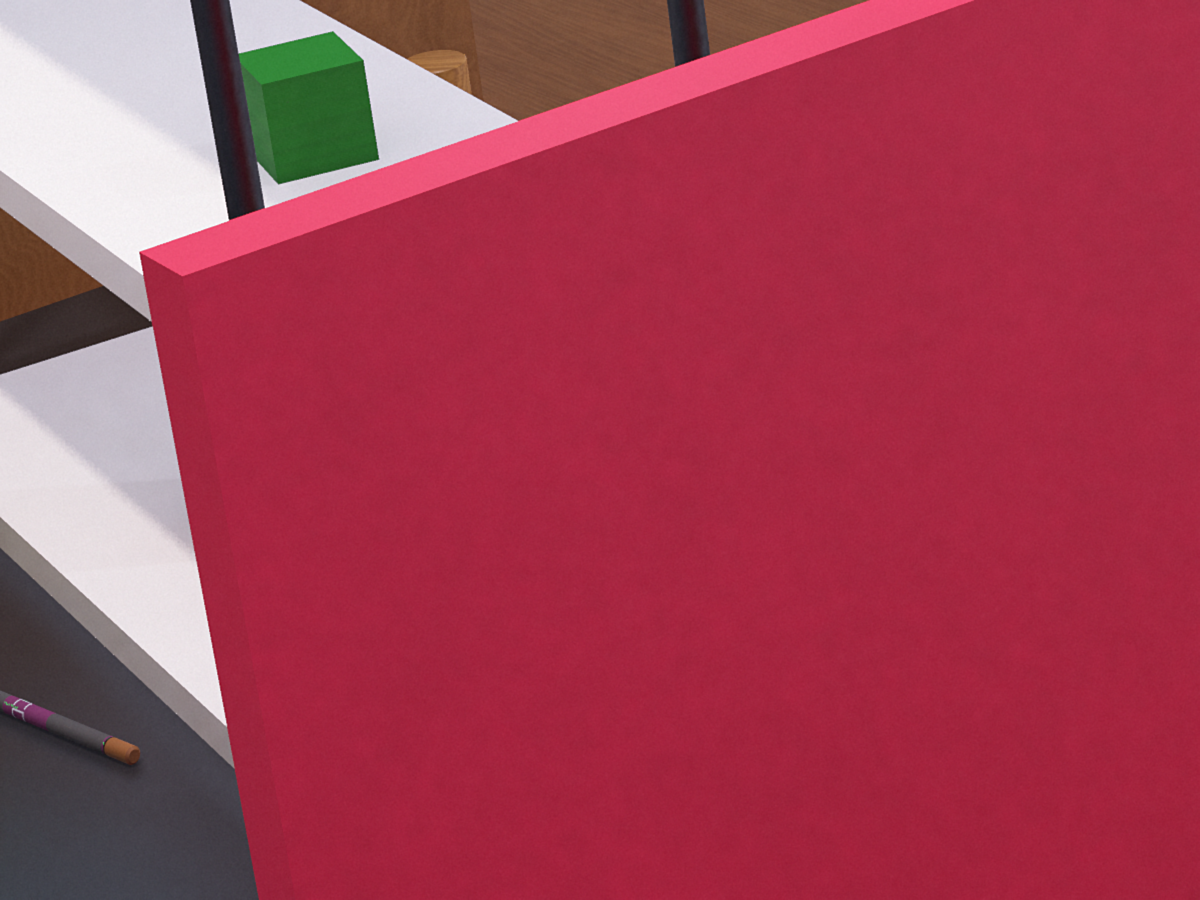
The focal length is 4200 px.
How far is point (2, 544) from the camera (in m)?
1.733
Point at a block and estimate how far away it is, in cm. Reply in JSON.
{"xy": [308, 107], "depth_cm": 151.3}
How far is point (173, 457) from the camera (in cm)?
175.5
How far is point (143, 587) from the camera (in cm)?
164.6
